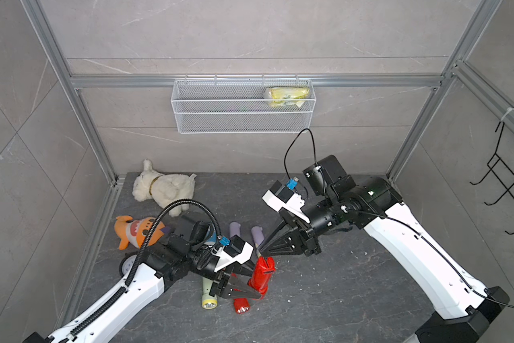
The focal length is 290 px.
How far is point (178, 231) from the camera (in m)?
0.593
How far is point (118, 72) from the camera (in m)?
0.927
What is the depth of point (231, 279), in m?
0.589
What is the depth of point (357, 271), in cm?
95.7
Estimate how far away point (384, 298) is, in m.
0.898
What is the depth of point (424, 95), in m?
0.997
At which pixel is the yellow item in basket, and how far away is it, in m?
(281, 96), 0.864 m
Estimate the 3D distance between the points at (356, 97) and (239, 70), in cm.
41.0
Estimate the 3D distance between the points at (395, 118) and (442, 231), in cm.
42.3
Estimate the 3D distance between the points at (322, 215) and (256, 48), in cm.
58.6
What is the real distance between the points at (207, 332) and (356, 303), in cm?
46.0
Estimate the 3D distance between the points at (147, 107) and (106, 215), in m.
0.443
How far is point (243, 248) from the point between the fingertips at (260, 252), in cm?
3.8
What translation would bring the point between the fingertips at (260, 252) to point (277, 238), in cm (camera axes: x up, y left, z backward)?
3.0, -3.0, 2.3
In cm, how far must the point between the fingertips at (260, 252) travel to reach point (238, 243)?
4.9
